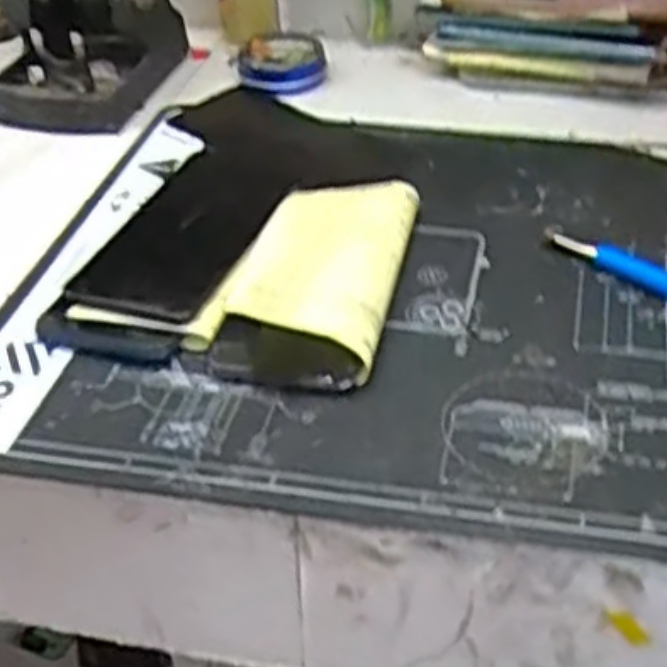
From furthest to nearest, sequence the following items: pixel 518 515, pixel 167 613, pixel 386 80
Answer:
1. pixel 386 80
2. pixel 167 613
3. pixel 518 515

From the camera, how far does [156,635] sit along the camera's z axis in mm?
509

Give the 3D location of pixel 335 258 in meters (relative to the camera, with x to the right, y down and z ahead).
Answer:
(0.001, -0.036, 0.499)

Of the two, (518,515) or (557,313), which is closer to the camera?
(518,515)

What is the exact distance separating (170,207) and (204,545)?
205 millimetres

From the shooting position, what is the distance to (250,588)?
0.469m

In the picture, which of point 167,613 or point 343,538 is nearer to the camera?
point 343,538

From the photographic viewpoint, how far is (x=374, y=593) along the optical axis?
44.8 centimetres

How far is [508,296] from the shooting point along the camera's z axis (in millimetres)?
530

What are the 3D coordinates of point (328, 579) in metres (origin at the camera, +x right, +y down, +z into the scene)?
(-0.002, 0.106, 0.447)

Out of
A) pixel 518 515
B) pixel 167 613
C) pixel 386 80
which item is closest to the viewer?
pixel 518 515

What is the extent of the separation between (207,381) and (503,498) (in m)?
0.150

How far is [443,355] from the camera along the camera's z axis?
49.9 cm

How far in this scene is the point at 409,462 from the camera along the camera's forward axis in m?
0.442

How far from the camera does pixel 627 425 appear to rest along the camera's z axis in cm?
45.3

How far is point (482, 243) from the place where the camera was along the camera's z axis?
1.849ft

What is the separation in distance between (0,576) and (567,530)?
0.270 meters

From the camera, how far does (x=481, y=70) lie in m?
0.711

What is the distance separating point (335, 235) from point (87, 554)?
0.636 feet

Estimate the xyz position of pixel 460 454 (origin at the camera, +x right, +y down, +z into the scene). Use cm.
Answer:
(5.5, 5.2, 44.6)

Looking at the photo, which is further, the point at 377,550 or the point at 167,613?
the point at 167,613

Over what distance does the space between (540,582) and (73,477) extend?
200mm

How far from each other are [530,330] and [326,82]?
300 mm
